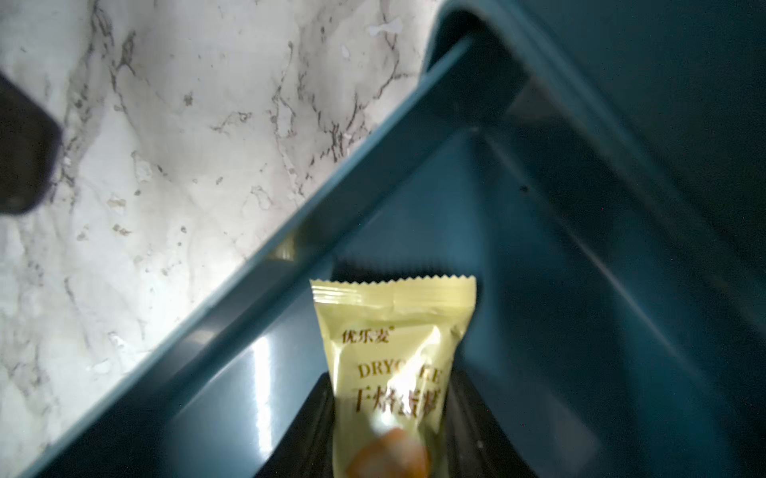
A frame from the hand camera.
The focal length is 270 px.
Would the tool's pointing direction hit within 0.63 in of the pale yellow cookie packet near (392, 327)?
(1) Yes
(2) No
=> (2)
